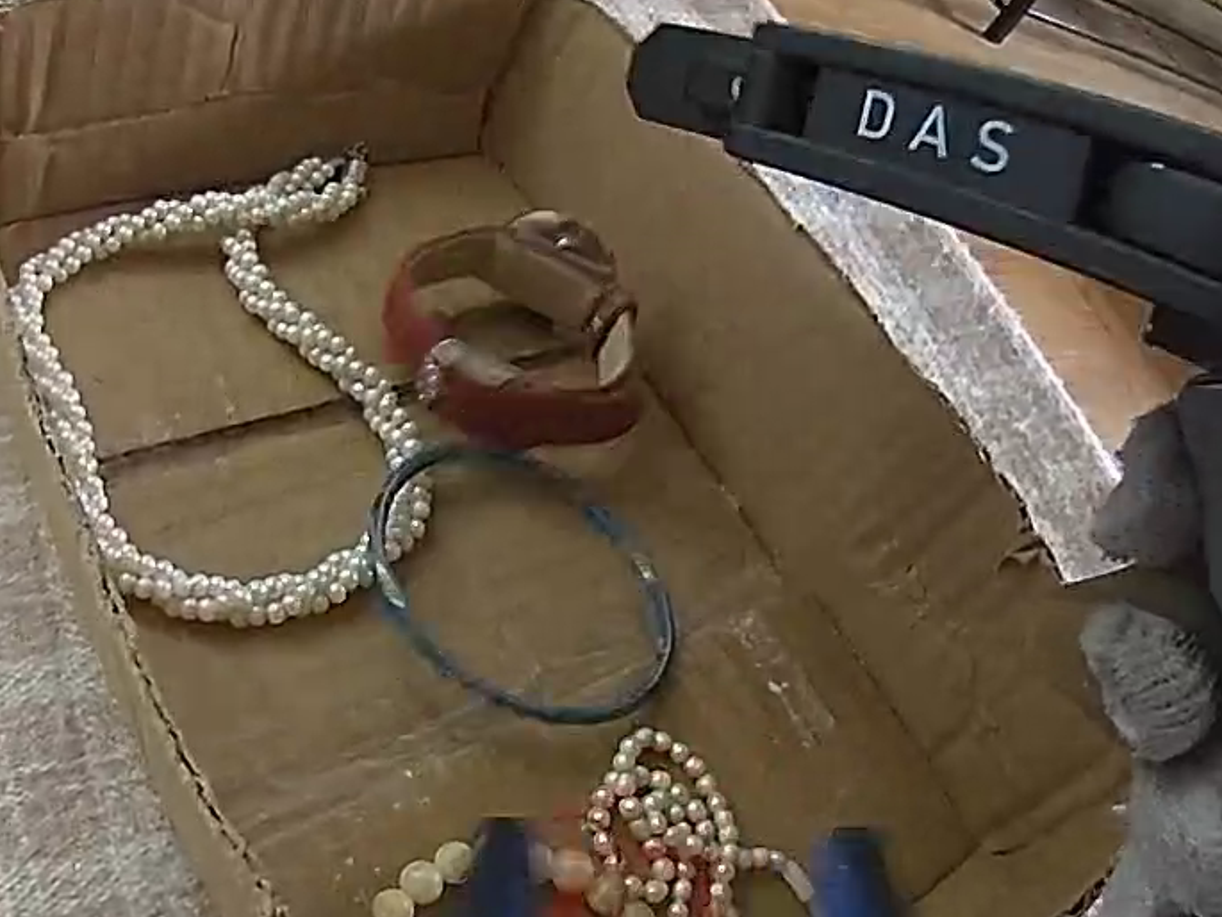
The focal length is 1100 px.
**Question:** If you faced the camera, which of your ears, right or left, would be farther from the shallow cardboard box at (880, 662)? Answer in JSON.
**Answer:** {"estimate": "right"}

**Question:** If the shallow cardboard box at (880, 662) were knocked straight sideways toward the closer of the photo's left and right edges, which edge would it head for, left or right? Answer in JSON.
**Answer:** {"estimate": "right"}

